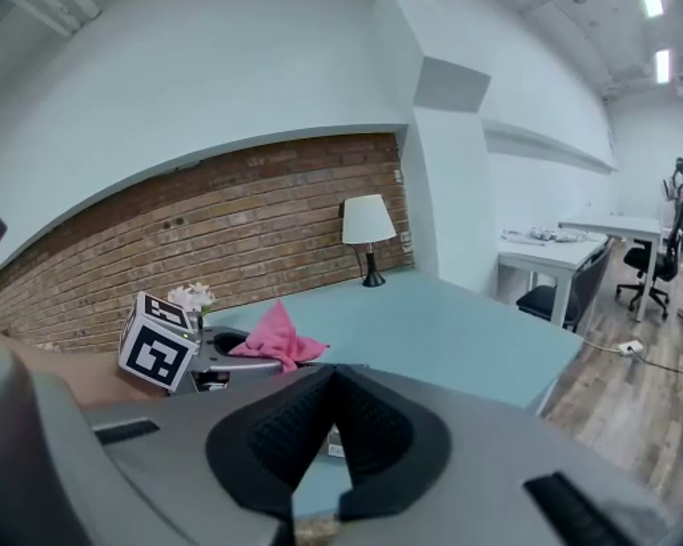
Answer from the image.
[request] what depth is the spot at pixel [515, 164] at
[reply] 41.2 inches.
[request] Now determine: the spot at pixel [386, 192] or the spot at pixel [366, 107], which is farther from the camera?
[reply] The spot at pixel [386, 192].
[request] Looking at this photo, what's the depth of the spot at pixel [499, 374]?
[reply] 11.3 inches.
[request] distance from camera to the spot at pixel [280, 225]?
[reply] 32.4 inches.
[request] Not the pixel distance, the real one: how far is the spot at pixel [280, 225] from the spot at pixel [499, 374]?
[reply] 33.7 inches.
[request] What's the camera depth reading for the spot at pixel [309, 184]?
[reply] 32.1 inches.
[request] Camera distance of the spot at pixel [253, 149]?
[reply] 28.4 inches.
